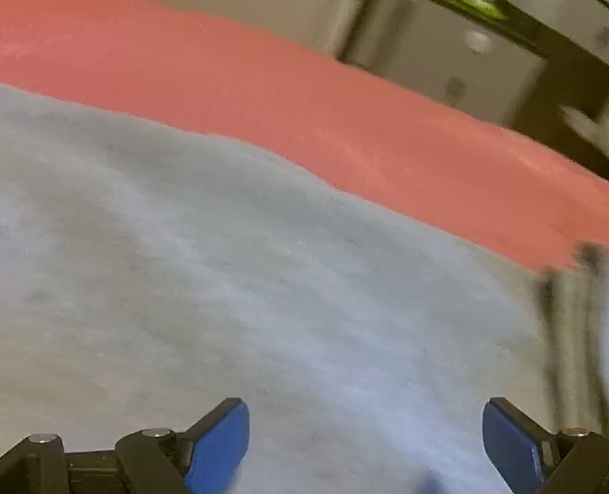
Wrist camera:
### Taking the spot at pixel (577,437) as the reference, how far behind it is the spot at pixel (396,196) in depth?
about 28 centimeters

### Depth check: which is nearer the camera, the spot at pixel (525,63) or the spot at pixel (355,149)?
the spot at pixel (355,149)

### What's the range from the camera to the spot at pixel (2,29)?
about 37 centimeters

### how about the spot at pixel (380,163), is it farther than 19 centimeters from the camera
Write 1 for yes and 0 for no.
1

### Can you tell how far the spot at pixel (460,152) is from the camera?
about 49 centimeters

